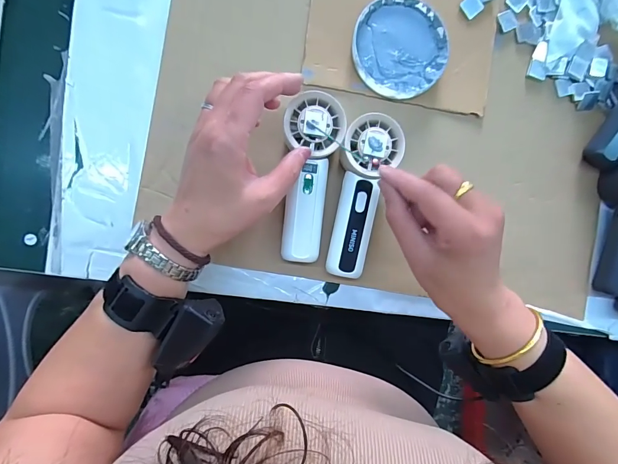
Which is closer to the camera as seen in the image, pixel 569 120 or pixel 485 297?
pixel 485 297

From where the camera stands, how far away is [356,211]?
1.172 feet

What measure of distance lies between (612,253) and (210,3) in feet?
1.68

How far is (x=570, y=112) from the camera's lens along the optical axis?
421 millimetres

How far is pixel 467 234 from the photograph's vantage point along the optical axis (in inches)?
9.68

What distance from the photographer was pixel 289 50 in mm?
396

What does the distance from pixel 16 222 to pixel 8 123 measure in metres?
0.09

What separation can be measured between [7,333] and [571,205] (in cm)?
88.8

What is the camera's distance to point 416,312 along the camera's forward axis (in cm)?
39.6

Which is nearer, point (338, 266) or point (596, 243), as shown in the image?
point (338, 266)

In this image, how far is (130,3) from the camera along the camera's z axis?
15.32 inches

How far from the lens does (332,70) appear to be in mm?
397

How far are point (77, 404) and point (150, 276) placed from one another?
0.11 m

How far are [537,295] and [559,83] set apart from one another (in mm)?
248

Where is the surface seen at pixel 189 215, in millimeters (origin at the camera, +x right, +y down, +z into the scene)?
(-91, -12, 291)

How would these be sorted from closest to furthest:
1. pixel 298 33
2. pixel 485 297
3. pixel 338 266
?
1. pixel 485 297
2. pixel 338 266
3. pixel 298 33

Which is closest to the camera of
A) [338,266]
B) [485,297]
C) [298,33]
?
[485,297]

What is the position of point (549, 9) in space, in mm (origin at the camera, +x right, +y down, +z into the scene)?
(274, -251, 413)

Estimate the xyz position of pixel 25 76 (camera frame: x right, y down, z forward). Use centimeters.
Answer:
(-26.6, -14.5, 37.5)

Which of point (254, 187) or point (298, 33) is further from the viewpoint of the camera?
point (298, 33)

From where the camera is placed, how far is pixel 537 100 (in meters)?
0.42

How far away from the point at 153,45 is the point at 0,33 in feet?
0.45

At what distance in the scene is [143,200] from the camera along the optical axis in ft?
1.24
